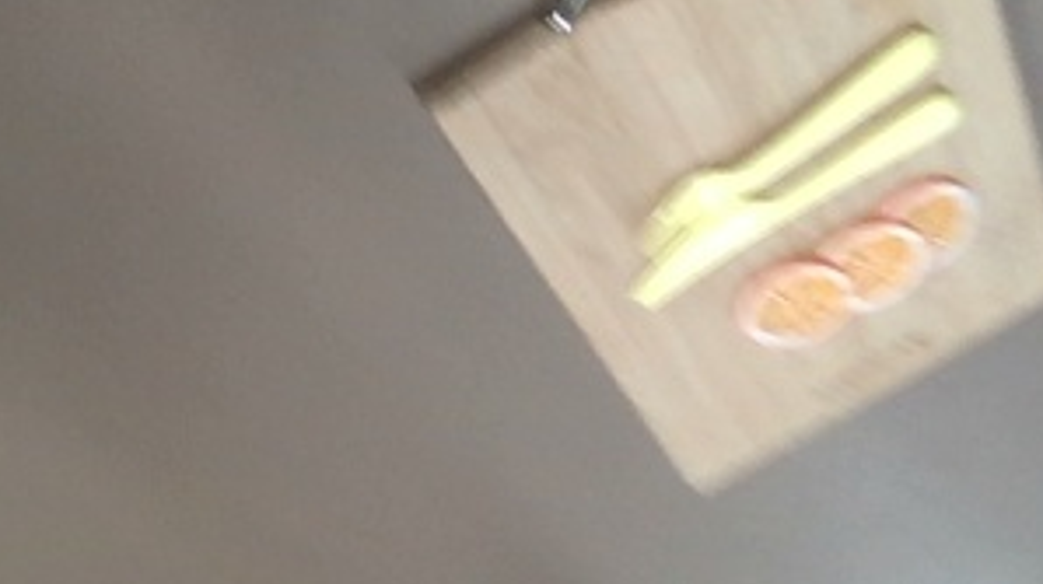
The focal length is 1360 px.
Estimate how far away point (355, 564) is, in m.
0.781
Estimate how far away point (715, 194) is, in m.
0.637
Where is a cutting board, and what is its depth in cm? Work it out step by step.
Location: (726, 29)
Edges: (565, 300), (1003, 30)
Span in pixels = sqrt((1003 - 565)**2 + (300 - 30)**2) = 515 px
Physical span ~ 23.8 cm
Distance = focal length * physical span / span in pixels = 1360 * 23.8 / 515 = 62.9 cm
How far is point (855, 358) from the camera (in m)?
0.748
